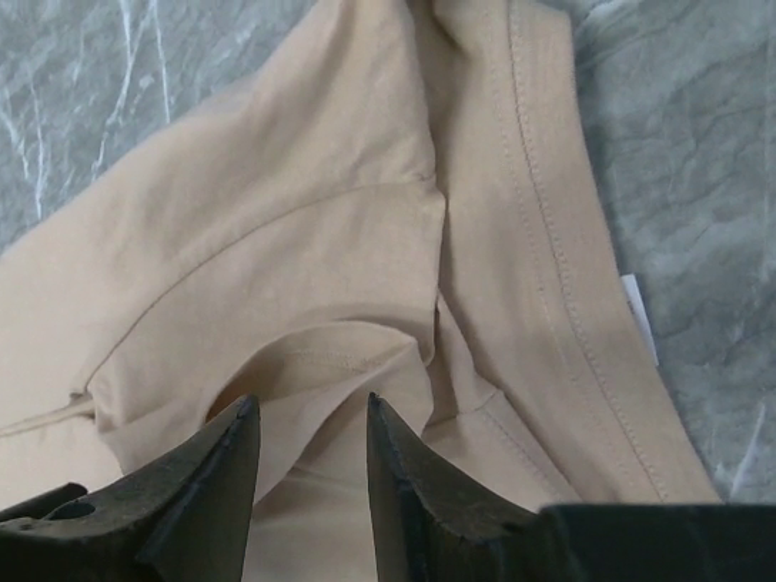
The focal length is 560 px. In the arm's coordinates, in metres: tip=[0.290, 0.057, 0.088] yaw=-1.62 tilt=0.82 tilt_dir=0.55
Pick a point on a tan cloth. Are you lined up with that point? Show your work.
Tan cloth: pixel (368, 220)
Going straight down, the gripper lands at: (408, 357)
Offset right in the image: about -0.023 m
Offset up in the image: about 0.048 m
Image right, in the arm's axes = (cos(yaw), sin(yaw)) = (cos(-1.62), sin(-1.62)) = (-0.049, -0.999)
Image up, in the arm's axes = (-sin(yaw), cos(yaw)) = (0.999, -0.049)
Move = offset right * image right + offset up * image up = -0.023 * (-0.049, -0.999) + 0.048 * (0.999, -0.049) = (0.049, 0.021) m
Goal = tip + move = (0.290, 0.057) + (0.049, 0.021) = (0.339, 0.078) m
Distance to move = sqrt(0.049^2 + 0.021^2) = 0.053 m
Lined up (within 0.02 m)? 0.053 >= 0.02, so no
